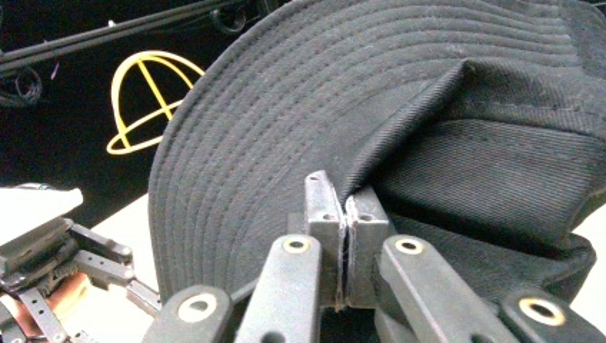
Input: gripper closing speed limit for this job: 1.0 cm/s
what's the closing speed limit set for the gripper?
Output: the gripper's closing speed limit is 1.0 cm/s.
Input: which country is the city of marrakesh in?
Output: marrakesh is in morocco.
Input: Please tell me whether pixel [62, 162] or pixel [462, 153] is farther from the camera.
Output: pixel [62, 162]
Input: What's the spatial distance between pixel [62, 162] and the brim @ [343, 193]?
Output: approximately 126.3 centimetres
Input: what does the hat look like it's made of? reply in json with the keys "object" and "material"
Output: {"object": "hat", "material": "fabric"}
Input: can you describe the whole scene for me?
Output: a dark fabric hat with rows of stitching on its brim lies on a white surface, with the gripper's jaws right up against it. behind it is a dark area with some black cables and a curved yellow object, and part of another mechanical device shows at the lower left.
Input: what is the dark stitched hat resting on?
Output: the hat is resting on a white surface.
